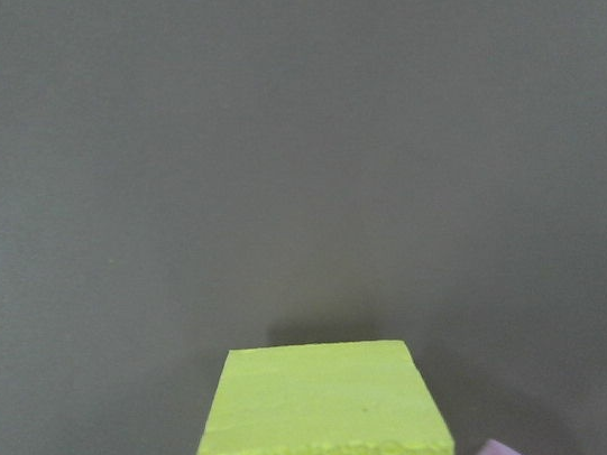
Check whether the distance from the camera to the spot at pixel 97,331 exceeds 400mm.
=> No.
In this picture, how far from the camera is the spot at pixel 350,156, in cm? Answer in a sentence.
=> The distance between the lens and the spot at pixel 350,156 is 20.0cm.
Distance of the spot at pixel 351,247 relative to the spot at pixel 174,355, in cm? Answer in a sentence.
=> From the spot at pixel 174,355 to the spot at pixel 351,247 it is 8.5cm.
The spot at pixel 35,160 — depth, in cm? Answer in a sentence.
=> In camera coordinates, the spot at pixel 35,160 has a depth of 19.8cm.
